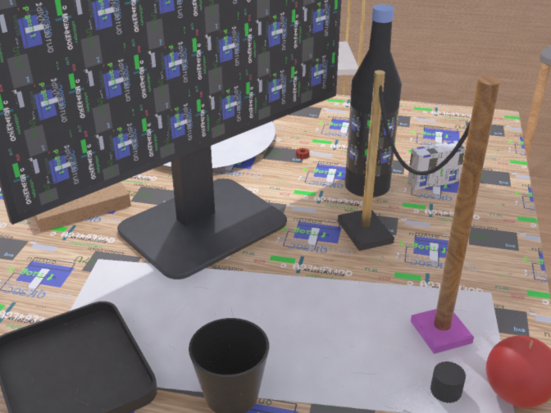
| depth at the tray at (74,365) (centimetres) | 80.8 |
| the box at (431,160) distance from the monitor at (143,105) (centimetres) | 48.6 |
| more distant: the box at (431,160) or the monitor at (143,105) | box |
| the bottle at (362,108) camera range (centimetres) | 102.9 |
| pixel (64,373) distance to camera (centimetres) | 79.8 |
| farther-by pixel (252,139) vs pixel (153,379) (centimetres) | 48.1 |
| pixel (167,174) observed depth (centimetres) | 117.1 |
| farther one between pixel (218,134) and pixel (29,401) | pixel (218,134) |
